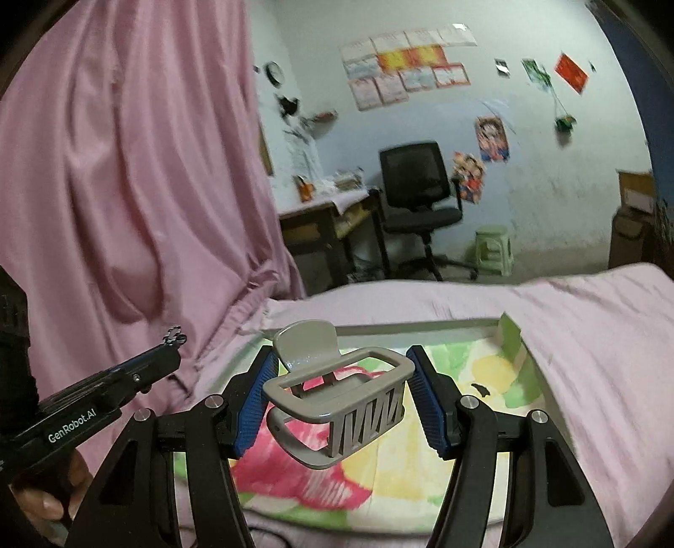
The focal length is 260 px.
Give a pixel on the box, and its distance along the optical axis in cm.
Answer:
(512, 337), 25.7 cm

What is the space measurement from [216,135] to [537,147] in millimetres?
2174

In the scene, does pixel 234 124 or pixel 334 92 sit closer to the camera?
pixel 234 124

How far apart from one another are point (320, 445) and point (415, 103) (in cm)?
214.5

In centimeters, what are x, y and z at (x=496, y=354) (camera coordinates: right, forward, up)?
(19.1, 26.5, -8.5)

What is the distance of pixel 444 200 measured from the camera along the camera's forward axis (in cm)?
163.5

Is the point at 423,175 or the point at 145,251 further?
the point at 423,175

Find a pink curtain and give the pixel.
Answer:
[127, 169]

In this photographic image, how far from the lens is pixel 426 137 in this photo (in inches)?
65.45

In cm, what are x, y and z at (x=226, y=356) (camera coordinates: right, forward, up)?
(-29.5, 62.2, -19.1)

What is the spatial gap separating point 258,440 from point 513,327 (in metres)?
0.313

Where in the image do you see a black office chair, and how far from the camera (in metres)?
(417, 198), 1.680 metres

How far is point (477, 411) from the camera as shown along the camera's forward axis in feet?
0.216

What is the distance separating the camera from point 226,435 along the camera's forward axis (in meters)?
0.060

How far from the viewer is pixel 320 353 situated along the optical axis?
0.351 ft

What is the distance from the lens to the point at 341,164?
76.00 inches

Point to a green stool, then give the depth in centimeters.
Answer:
[495, 249], 158.8 centimeters

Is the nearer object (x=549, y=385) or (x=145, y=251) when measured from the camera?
(x=549, y=385)

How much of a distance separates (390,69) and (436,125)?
0.603 metres

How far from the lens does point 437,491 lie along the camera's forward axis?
0.140m

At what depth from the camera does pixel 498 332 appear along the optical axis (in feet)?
0.941
